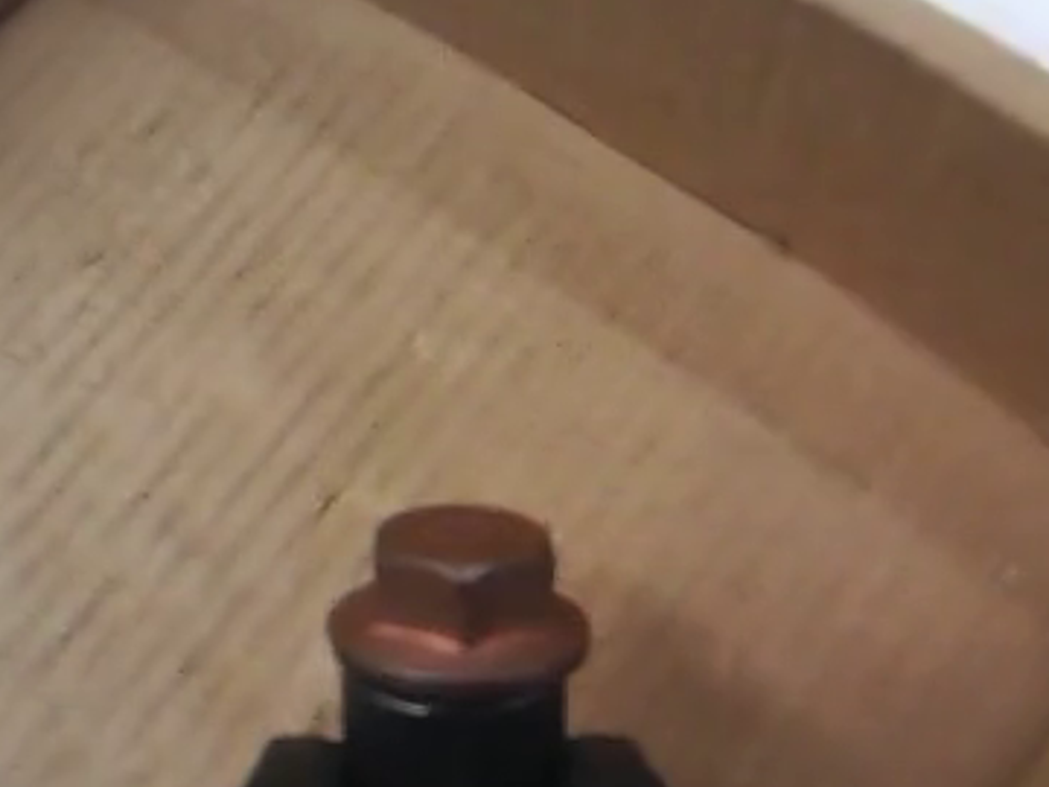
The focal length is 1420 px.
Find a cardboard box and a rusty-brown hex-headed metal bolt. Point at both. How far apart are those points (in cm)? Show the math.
Cardboard box: at (33, 240), depth ≈ 17.3 cm
Rusty-brown hex-headed metal bolt: at (461, 613), depth ≈ 10.2 cm
Gap across the image ≈ 6.3 cm
Depth gap = 17.3 - 10.2 = 7.1 cm
Distance = √(gap across the image² + depth gap²) = √(6.3² + 7.1²) = 9.5 cm
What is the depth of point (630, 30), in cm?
14.8
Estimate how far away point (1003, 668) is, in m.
0.149
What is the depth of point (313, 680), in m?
0.153
